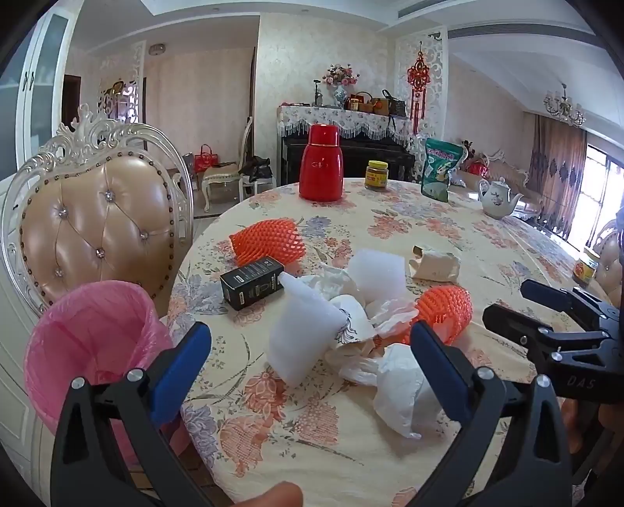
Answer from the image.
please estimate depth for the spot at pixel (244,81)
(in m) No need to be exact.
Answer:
3.00 m
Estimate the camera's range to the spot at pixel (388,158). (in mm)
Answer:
2491 mm
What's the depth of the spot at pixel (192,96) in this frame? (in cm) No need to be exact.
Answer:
289 cm
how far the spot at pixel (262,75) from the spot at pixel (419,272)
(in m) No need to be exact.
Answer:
2.77 m
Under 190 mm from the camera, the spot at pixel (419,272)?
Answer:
no
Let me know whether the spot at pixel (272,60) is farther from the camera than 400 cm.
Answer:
no
